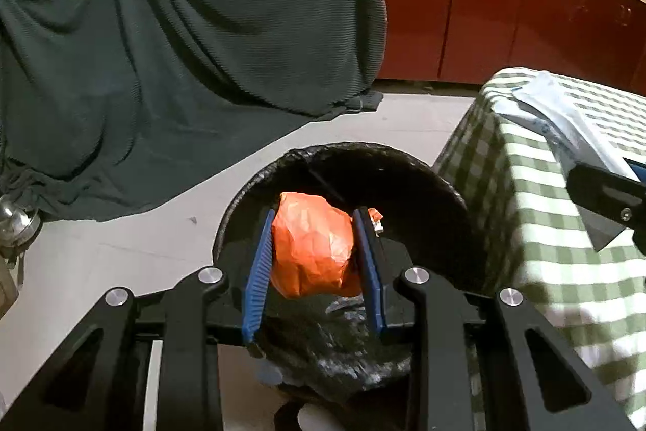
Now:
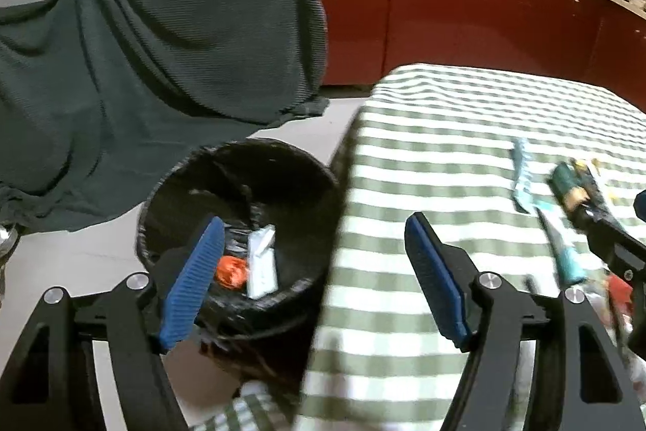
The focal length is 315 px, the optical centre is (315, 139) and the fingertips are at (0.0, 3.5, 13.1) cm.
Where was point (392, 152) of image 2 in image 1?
[538, 152]
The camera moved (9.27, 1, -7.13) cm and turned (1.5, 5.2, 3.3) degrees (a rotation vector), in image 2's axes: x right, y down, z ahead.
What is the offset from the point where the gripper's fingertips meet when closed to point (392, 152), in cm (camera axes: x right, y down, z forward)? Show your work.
Match in image 1: (538, 152)
Lens distortion: too large to triangulate
Depth by eye ≈ 28.2 cm
Right of the camera = (x - centre x) × depth / focal length = (392 - 315) × 28.2 / 315 = 6.9 cm
Down from the camera = (y - centre y) × depth / focal length = (152 - 139) × 28.2 / 315 = 1.2 cm
Offset = (right, down, depth) - fingertips = (6.9, 1.2, 28.2) - (0.0, 3.5, 13.1) = (6.9, -2.3, 15.1) cm
Between the fingers? no
